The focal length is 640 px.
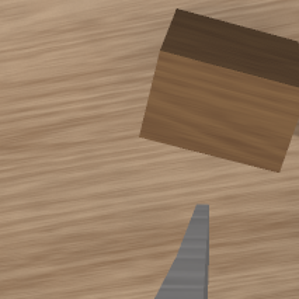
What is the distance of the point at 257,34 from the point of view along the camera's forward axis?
296 mm

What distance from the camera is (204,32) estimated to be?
0.280 m

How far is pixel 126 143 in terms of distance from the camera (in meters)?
0.341

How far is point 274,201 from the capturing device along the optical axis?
345 millimetres
